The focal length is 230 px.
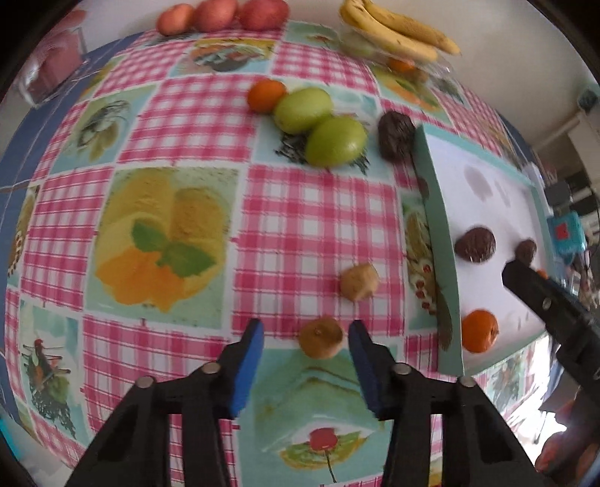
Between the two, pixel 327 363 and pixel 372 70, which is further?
pixel 372 70

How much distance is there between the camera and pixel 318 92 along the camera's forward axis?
14.5 cm

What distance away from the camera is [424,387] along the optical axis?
63 millimetres

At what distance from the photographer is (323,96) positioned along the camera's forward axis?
14.6 cm

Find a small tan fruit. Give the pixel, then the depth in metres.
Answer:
(321,337), 0.122 metres

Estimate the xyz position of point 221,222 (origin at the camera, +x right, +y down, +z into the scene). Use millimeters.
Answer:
(-55, -28, 145)

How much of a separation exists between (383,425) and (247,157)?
229 mm

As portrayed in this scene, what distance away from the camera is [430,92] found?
0.791ft

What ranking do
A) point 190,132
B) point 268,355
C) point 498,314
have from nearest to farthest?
point 268,355 < point 190,132 < point 498,314

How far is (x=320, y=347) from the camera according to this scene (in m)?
0.12

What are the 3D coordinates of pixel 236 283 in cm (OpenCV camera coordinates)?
(-4.2, 1.2, 13.9)

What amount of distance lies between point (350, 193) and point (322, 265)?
0.205ft

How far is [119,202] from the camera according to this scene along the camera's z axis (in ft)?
0.43

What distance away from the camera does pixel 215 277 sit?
0.14 m

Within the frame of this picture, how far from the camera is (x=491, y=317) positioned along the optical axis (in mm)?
140

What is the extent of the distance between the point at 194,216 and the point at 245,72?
0.571 ft

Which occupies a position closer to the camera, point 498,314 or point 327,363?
point 327,363

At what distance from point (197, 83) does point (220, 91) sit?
1.37 inches
